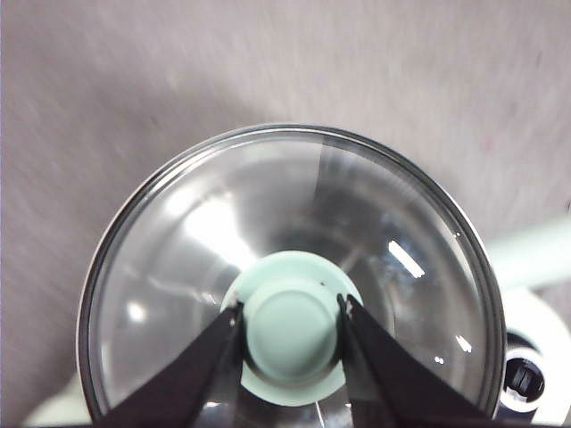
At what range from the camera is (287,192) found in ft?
0.554

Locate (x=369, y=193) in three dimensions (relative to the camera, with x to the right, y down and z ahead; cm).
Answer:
(3.1, -0.9, 16.3)

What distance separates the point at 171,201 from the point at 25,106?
10.56 inches

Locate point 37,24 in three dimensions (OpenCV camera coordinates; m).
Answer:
(-0.225, -0.168, 0.357)

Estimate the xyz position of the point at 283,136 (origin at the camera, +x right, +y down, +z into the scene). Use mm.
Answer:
(-4, -32, 166)

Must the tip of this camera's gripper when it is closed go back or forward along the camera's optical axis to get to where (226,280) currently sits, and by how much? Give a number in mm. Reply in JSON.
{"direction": "forward", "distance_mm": 45}

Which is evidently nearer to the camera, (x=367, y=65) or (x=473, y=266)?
(x=473, y=266)

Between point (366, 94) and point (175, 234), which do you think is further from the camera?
point (366, 94)

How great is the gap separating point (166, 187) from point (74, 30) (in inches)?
11.20

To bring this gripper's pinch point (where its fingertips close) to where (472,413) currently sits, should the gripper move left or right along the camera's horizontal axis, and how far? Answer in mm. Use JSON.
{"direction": "right", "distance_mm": 29}

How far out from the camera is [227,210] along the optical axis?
168 millimetres

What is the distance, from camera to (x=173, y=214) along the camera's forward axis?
0.532ft

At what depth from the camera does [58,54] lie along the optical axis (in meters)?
0.351

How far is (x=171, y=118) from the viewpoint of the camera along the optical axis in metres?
0.340

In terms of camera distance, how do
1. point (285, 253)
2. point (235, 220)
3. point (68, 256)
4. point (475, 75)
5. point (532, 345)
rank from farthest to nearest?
1. point (475, 75)
2. point (68, 256)
3. point (532, 345)
4. point (235, 220)
5. point (285, 253)

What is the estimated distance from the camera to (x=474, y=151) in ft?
1.094

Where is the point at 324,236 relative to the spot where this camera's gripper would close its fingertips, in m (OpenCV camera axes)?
(0.013, -0.020, 0.049)

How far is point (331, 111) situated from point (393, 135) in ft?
0.181

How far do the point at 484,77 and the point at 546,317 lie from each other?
20.3 centimetres

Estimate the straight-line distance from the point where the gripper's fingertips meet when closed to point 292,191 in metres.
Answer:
0.060

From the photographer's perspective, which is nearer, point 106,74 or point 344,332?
point 344,332

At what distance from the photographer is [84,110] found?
13.46 inches

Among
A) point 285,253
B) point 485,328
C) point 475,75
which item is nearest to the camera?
point 285,253

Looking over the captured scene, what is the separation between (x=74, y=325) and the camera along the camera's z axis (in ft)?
1.013

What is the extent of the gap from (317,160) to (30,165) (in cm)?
28.0

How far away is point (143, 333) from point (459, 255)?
126 mm

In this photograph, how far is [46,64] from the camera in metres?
0.350
